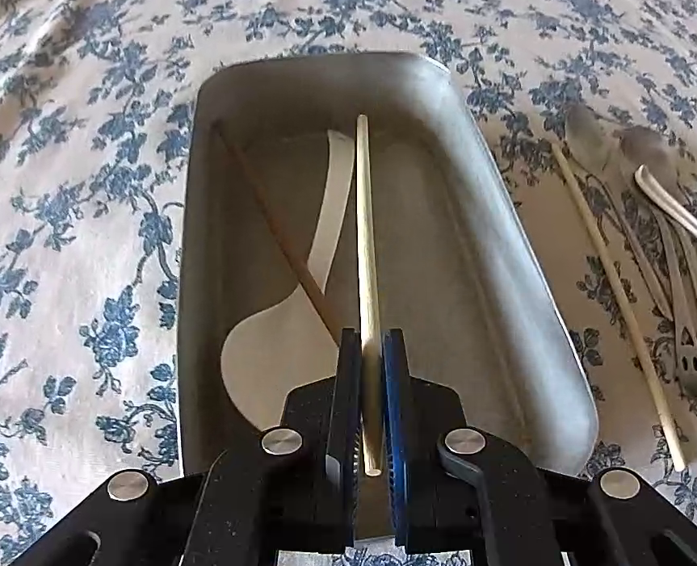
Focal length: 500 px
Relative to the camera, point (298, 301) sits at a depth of 20 cm.
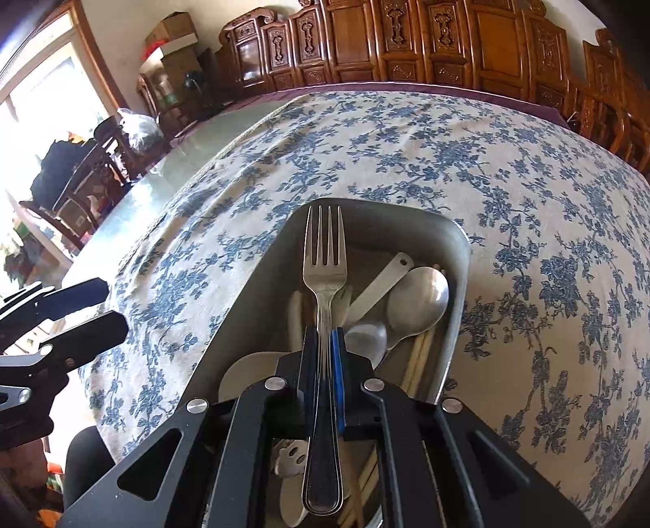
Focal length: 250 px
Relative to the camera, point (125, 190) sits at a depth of 87 cm.
